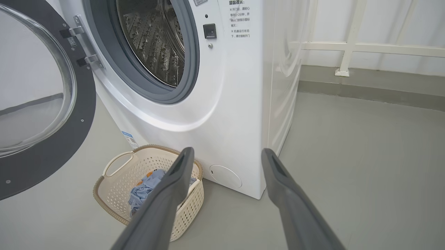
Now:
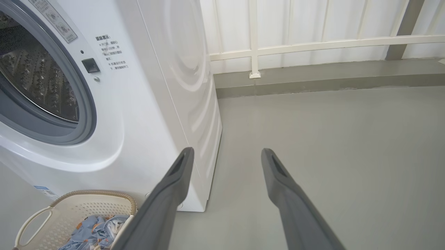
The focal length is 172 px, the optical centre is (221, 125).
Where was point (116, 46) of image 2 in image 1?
[247, 12]
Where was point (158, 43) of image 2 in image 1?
[279, 16]
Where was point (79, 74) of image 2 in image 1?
[195, 38]
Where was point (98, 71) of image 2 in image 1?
[214, 37]
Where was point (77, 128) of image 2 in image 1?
[175, 90]
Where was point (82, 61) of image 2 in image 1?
[204, 25]
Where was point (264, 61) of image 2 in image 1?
[357, 60]
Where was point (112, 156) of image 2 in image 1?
[196, 122]
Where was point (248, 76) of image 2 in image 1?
[333, 73]
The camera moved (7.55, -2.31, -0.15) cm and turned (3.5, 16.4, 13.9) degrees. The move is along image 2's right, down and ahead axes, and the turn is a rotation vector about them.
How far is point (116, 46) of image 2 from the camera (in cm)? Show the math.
Same point in image 1: (247, 12)
Lens distortion: small
With the camera's turn undone = (247, 12) rotated by (-3.5, -16.4, -13.9) degrees = (172, 27)
Shift in x = 172 - 116 = 56 px
Pixels from centre = 172 - 221 = -49 px
Depth = (focal length * move right - pixels from centre * move ahead) / shift = (172 * 7.55 - (-49) * (-0.15)) / 56 = (1298.6 - 7.35) / 56 = 1291.25 / 56 = 23.1 cm
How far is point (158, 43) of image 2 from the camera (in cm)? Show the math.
Same point in image 1: (279, 16)
Lens distortion: small
With the camera's turn undone = (279, 16) rotated by (-3.5, -16.4, -13.9) degrees = (203, 29)
Shift in x = 203 - 158 = 45 px
Pixels from centre = 203 - 221 = -18 px
Depth = (focal length * move right - pixels from centre * move ahead) / shift = (172 * 7.55 - (-18) * (-0.15)) / 45 = (1298.6 - 2.7) / 45 = 1295.9 / 45 = 28.8 cm
